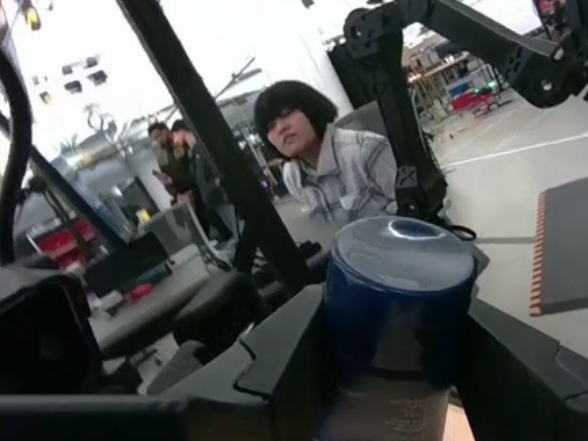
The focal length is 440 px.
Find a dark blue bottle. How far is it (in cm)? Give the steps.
Position in the image: (401, 273)
Edges: (326, 331), (459, 355)
Apparent size = sqrt((459 - 326)^2 + (355 - 331)^2) = 135 px
True size ≈ 2.7 cm
Depth = focal length * true size / apparent size = 440 * 2.7 / 135 = 8.8 cm
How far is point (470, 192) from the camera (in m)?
3.742
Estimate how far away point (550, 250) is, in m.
2.274
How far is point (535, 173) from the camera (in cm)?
340.4
